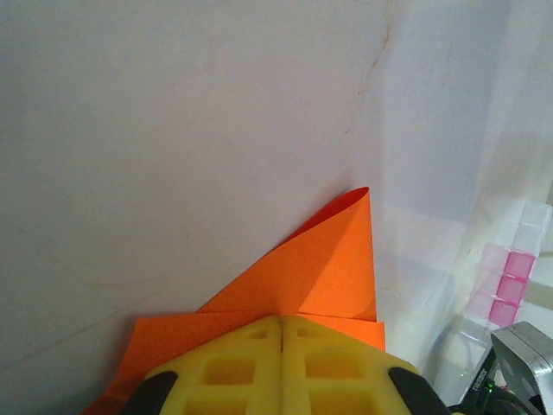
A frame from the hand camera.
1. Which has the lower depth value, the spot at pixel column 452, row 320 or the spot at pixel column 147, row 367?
Between the spot at pixel column 452, row 320 and the spot at pixel column 147, row 367, the one that comes first in depth is the spot at pixel column 147, row 367.
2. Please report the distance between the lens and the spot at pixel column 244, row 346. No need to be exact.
The camera is separated from the spot at pixel column 244, row 346 by 3 in.
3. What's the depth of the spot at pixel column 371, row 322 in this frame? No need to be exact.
The z-distance from the camera to the spot at pixel column 371, row 322 is 5 in.
